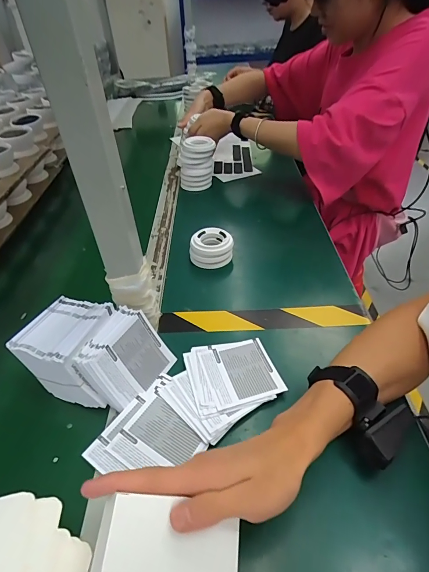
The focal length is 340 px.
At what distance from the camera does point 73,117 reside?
0.288m

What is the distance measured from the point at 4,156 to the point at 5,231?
179 mm

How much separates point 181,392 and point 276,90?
95.5 centimetres

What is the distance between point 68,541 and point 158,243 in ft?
1.527

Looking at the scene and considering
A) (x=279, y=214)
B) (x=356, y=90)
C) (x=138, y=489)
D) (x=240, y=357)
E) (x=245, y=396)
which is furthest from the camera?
(x=279, y=214)

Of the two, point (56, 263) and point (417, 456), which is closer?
point (417, 456)

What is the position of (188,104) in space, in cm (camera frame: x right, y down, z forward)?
(-8.7, -59.5, 110.9)

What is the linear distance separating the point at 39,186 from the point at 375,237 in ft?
2.851

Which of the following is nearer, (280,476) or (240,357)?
(280,476)

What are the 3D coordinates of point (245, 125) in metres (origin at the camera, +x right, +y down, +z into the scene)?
(0.068, -0.350, 0.739)

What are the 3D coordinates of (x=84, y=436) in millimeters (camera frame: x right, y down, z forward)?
(-272, 316, 708)

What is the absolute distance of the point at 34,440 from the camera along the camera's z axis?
681 millimetres

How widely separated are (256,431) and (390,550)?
0.376 metres

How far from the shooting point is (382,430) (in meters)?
0.324

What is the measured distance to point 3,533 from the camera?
0.296m

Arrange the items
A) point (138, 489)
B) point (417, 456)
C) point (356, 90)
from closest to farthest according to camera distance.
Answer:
point (138, 489) < point (417, 456) < point (356, 90)

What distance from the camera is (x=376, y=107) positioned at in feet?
2.087

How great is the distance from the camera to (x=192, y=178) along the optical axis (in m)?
0.791

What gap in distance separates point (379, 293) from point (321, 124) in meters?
1.119

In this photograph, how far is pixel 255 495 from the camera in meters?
0.250

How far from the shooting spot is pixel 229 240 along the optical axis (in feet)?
1.884

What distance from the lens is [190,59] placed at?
2.054 metres

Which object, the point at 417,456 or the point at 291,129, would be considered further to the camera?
the point at 291,129
